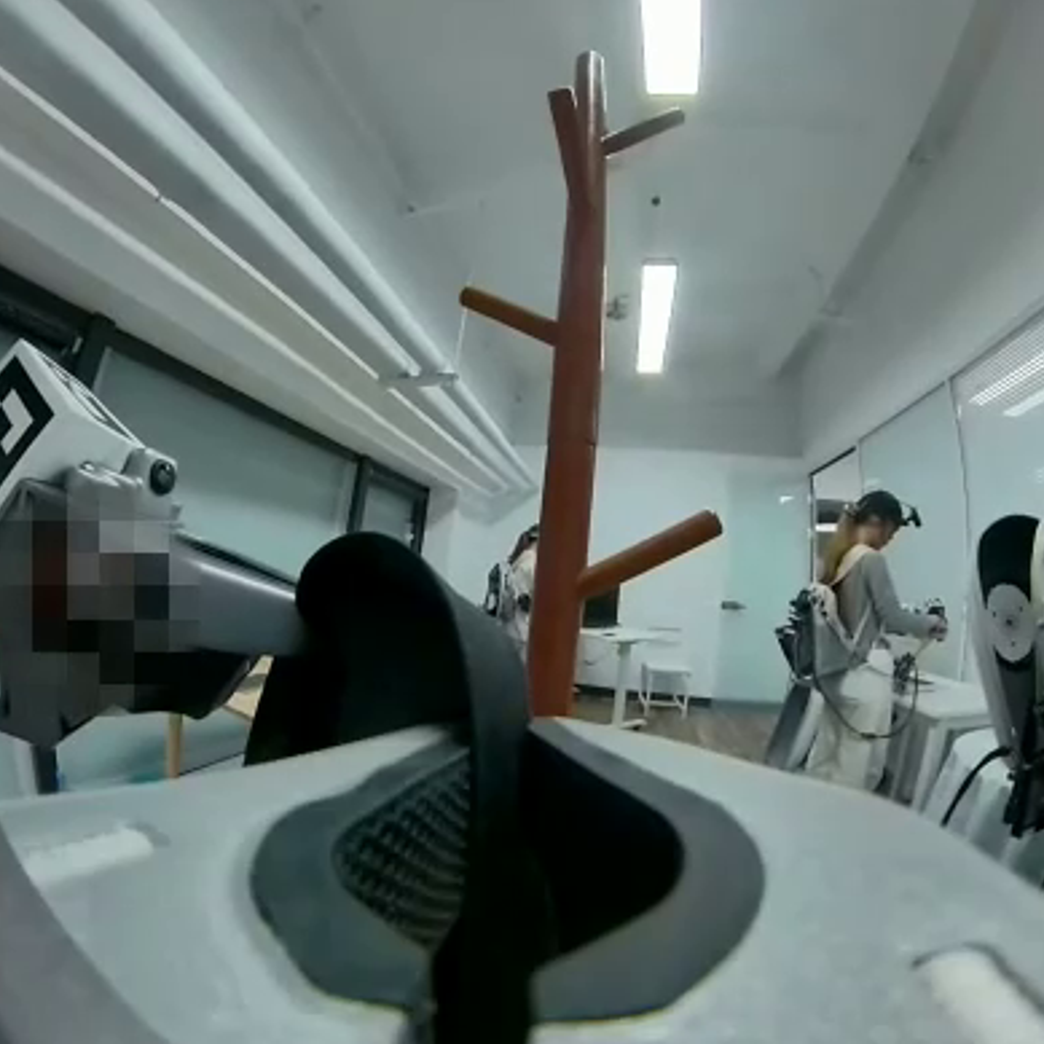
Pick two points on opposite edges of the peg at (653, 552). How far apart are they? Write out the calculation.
Physical span ≈ 9.1 cm
Edge pixels: (579, 590), (718, 520)
Apparent span = √((718 − 579)² + (590 − 520)²) = 156 px
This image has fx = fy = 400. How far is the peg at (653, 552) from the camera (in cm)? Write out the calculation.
Distance from the camera = focal length × physical span ÷ apparent span = 400 × 9.1 ÷ 156 = 23.3 cm
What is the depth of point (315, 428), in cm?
219.1
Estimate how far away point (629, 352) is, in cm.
368.2
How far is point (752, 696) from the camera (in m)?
3.44
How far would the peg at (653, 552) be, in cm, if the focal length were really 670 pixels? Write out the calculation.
Distance from the camera = focal length × physical span ÷ apparent span = 670 × 9.1 ÷ 156 = 39.1 cm
